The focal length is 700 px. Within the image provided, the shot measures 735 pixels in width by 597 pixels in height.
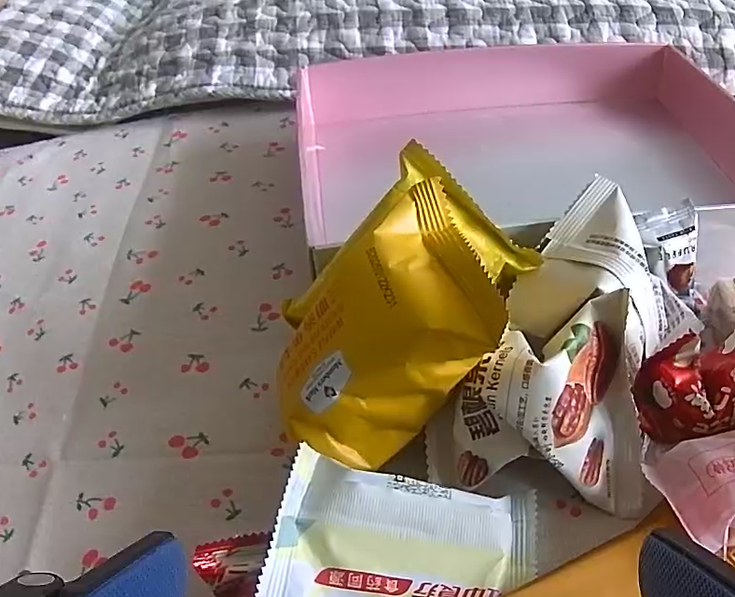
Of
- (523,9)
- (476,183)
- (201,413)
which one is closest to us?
(201,413)

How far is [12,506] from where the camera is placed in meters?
0.256

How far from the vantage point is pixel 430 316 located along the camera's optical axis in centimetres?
19.6

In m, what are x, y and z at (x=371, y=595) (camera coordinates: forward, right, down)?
(0.195, 0.000, 0.088)

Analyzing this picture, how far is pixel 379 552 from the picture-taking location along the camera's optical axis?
0.203 metres

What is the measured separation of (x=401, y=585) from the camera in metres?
0.198

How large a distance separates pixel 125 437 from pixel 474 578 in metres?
0.160

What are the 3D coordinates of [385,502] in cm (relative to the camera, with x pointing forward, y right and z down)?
(21.2, 0.5, 6.3)

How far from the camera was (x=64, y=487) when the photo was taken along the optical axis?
0.262m

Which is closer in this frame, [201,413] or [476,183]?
[201,413]

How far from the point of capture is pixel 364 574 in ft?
0.652

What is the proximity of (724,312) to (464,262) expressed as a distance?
0.142 m

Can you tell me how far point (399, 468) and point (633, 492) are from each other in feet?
0.278

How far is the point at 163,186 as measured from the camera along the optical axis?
42.4cm

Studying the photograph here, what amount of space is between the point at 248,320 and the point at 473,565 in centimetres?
16.8

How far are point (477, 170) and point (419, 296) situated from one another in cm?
21.4

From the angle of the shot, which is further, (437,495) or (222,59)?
(222,59)

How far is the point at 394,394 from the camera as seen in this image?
21.6 centimetres

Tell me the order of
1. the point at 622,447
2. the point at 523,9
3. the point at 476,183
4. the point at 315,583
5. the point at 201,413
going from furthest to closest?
the point at 523,9 > the point at 476,183 > the point at 201,413 > the point at 622,447 > the point at 315,583

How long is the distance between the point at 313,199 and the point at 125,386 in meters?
0.120

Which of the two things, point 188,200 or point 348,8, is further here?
point 348,8

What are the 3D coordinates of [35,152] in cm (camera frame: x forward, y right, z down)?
(47.7, -25.0, -11.4)

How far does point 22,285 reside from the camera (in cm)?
36.5
